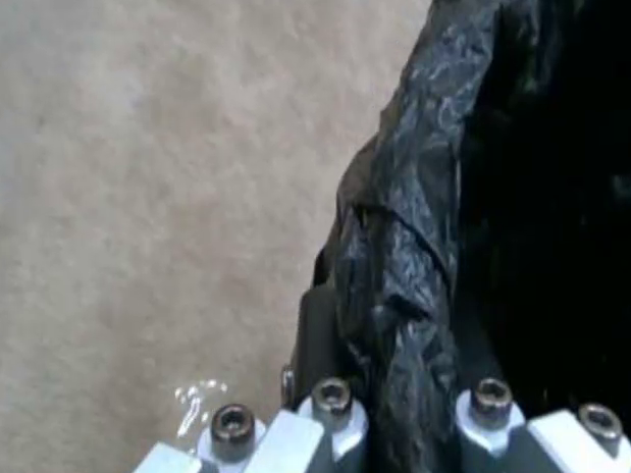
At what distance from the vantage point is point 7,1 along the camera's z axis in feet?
1.812

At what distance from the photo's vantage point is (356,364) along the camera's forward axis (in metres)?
0.102

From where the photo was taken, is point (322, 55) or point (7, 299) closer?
point (7, 299)

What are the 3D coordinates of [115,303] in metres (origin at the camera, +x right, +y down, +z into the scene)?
(-0.170, 0.043, 0.433)

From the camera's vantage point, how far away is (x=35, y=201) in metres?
0.452

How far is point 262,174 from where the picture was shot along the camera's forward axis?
1.857ft

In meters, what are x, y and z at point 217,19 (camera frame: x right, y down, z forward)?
(-0.125, -0.210, 0.668)

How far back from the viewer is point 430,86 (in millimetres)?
124

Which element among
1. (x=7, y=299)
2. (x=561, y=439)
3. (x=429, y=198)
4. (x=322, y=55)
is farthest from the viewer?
(x=322, y=55)

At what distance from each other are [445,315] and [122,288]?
39.2cm

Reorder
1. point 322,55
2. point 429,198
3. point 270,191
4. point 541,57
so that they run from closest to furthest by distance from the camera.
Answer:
point 429,198 → point 541,57 → point 270,191 → point 322,55

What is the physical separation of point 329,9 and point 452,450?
748 millimetres

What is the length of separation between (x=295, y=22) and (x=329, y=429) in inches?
26.98

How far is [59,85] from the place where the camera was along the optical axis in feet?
1.721

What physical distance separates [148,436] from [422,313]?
344mm

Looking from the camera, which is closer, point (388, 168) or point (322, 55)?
point (388, 168)

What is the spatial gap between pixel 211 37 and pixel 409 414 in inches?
24.18

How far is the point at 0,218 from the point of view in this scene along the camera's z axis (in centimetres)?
43.3

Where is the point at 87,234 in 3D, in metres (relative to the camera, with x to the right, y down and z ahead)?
(-0.203, -0.001, 0.455)

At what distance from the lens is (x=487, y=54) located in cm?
13.0

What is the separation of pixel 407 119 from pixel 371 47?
68.5cm

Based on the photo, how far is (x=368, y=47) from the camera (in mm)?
772

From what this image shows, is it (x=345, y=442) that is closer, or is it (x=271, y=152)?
(x=345, y=442)
